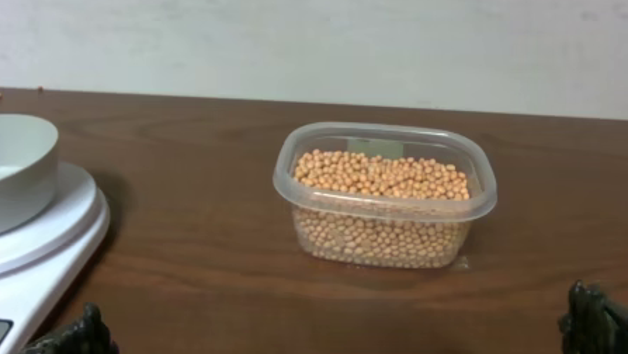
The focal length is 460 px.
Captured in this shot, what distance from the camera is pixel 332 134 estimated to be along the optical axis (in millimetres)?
388

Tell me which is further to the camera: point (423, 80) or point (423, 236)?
point (423, 80)

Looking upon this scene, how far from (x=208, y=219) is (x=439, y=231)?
7.71 inches

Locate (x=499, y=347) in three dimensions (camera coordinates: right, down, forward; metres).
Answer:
(0.118, 0.109, 0.285)

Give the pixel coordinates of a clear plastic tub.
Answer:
(301, 212)

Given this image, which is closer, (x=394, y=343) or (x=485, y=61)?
(x=394, y=343)

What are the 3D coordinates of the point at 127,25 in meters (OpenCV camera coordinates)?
(-0.234, -0.189, 0.578)

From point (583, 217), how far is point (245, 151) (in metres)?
0.339

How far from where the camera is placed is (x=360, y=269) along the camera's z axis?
0.345 m

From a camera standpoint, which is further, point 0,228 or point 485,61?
point 485,61

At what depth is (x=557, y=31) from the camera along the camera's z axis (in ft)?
1.759

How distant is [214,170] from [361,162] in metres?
0.162

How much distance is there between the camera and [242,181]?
44.8 centimetres

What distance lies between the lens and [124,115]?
56.8cm

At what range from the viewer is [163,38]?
0.582m

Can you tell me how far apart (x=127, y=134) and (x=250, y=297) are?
0.983 ft

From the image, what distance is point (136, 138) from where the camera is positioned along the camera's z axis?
519 millimetres

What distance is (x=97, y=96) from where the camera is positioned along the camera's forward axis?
618 millimetres
